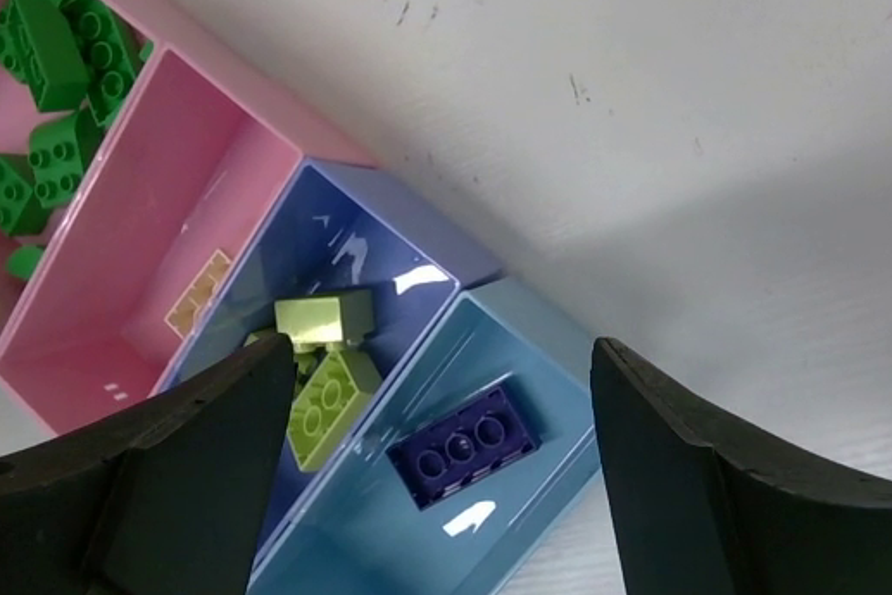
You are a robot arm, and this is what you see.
Operator: Measure the sideways offset of the light-blue tray at (399, 573) from the jaws. Answer in a sentence.
Robot: With respect to the gripper tips, the lateral displacement of the light-blue tray at (399, 573) is 2.6 centimetres left.
Operator: In which direction and by how much should the end effector translate sideways to align with the dark blue brick at (463, 447)? Answer in a sentence.
Robot: To line the gripper up with the dark blue brick at (463, 447), it needs to move 0.4 centimetres right.
Operator: How much approach distance remains between the fingertips and the light-blue tray at (399, 573)? Answer in a sentence.
Robot: In the gripper's forward direction, the gap from the tips to the light-blue tray at (399, 573) measures 1.4 centimetres.
